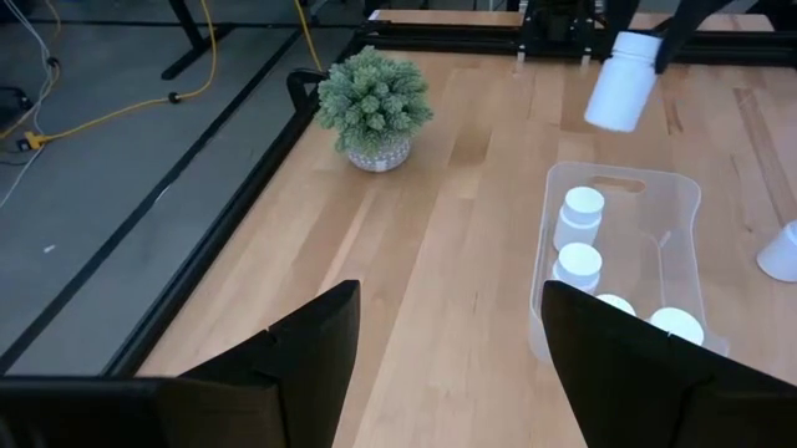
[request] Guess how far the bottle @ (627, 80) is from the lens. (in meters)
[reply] Approx. 0.324 meters.
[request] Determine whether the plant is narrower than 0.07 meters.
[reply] No.
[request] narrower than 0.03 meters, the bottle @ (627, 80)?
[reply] No.
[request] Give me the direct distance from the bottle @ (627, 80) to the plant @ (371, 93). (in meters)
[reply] Approx. 0.276 meters.
